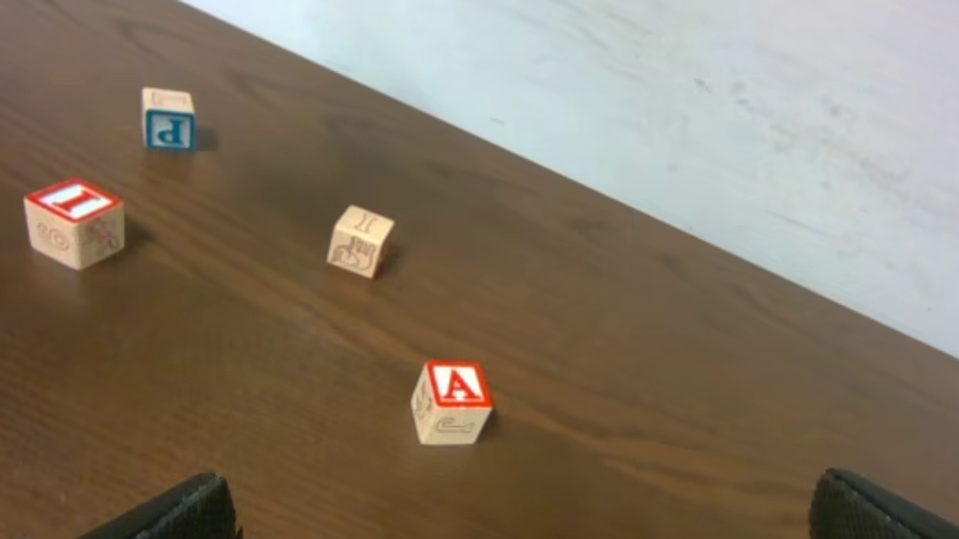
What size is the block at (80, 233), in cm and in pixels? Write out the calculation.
Real span ~ 4.2 cm
Edges: (63, 184), (90, 263)
Apparent span = sqrt((90 - 63)**2 + (263 - 184)**2) = 83 px
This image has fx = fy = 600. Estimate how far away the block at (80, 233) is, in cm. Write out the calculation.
Depth = focal length * real span / apparent span = 600 * 4.2 / 83 = 30.4 cm
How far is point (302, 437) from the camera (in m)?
0.28
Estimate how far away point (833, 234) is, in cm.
60.3
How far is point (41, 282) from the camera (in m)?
0.29
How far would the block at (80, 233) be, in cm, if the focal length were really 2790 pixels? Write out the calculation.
Depth = focal length * real span / apparent span = 2790 * 4.2 / 83 = 141.2 cm
